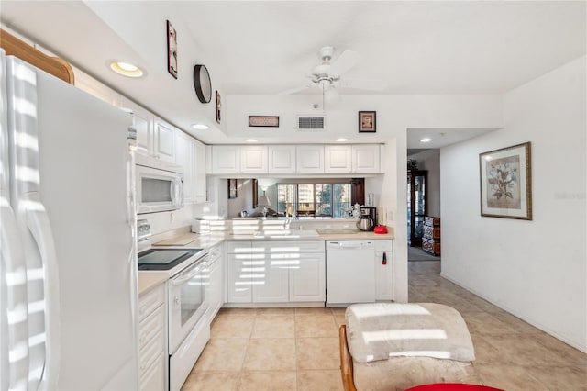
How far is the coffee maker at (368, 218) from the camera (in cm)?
363.7
